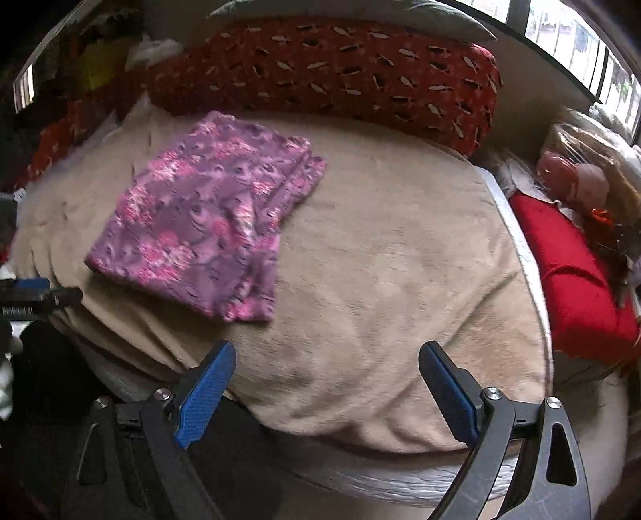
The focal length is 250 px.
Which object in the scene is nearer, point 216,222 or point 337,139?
point 216,222

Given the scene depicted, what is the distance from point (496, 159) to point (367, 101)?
0.470 metres

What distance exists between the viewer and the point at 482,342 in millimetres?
204

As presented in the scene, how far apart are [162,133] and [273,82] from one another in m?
0.331

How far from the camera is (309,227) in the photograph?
283mm

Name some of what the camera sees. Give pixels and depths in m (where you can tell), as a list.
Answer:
- red patterned bolster [341, 76]: 0.486 m
- doll [573, 180]
- window [581, 44]
- garment [208, 216]: 0.242 m
- red cushion [573, 280]
- blanket [401, 280]: 0.243 m

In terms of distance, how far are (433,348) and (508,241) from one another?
0.304 m

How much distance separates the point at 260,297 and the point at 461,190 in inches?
14.97

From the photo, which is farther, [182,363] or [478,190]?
[478,190]

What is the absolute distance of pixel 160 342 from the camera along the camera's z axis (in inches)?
7.97

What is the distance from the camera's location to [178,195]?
0.257m

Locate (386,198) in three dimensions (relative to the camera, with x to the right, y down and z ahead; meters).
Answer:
(0.088, -0.105, 0.330)

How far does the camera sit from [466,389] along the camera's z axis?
70 millimetres

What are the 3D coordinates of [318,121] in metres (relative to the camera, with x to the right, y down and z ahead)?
(-0.013, -0.356, 0.503)

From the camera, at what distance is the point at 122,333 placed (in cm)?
19.2

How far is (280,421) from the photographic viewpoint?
0.599 ft

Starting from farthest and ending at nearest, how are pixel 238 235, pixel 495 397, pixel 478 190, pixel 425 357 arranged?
pixel 478 190, pixel 238 235, pixel 425 357, pixel 495 397

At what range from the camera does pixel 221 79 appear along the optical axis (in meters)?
0.524
